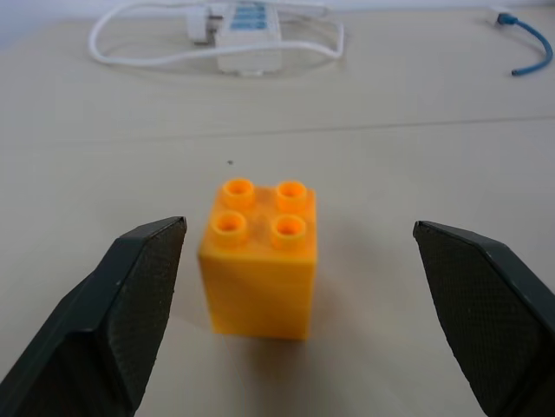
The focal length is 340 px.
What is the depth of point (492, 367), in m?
0.066
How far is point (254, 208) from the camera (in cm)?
11.5
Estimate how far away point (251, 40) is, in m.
0.296
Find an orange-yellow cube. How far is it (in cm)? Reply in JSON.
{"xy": [257, 251], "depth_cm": 9.9}
